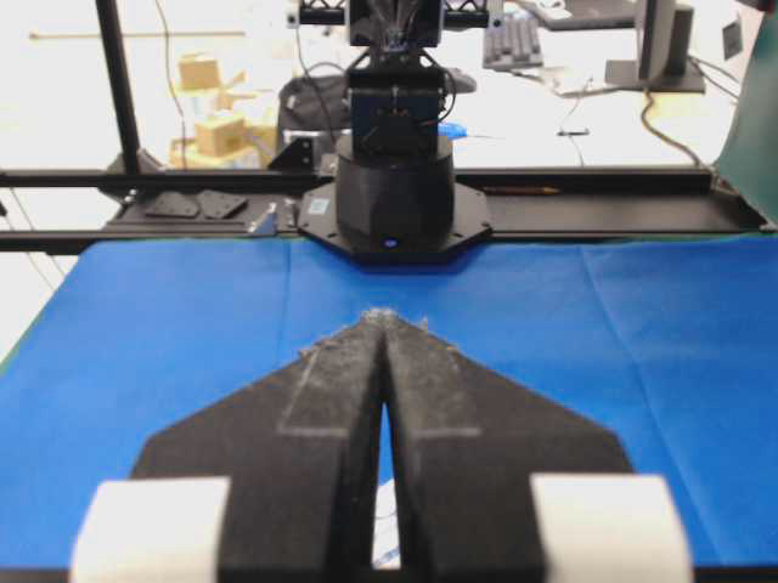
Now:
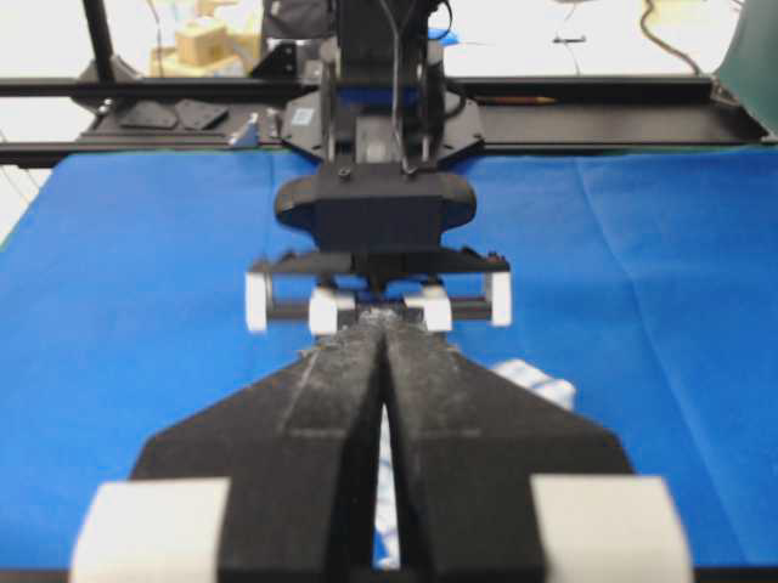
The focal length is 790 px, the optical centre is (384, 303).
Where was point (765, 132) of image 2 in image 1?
[764, 221]
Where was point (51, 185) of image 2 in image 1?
[78, 271]
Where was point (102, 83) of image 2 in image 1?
[128, 174]
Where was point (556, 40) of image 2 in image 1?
[560, 133]
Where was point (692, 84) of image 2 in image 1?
[692, 175]
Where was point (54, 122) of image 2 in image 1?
[81, 211]
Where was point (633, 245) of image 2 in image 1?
[638, 330]
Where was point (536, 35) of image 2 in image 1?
[541, 128]
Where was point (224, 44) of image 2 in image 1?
[242, 135]
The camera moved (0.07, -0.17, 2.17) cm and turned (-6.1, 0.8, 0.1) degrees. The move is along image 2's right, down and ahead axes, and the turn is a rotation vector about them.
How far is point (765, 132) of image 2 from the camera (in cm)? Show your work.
In image 1: (764, 221)
Lens distortion: small
Corrected for the turn = (764, 221) rotated by (6.1, -0.8, -0.1) degrees = (757, 135)
Disparity in x = 757 - 765 = -8 px, too small to triangulate
Estimated depth ≈ 81.8 cm
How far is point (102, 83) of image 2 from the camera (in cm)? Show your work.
In image 1: (128, 174)
Lens distortion: small
Corrected for the turn = (128, 174) rotated by (6.1, -0.8, -0.1) degrees = (109, 85)
Disparity in x = 109 - 102 = 7 px, too small to triangulate
Estimated depth ≈ 88.8 cm
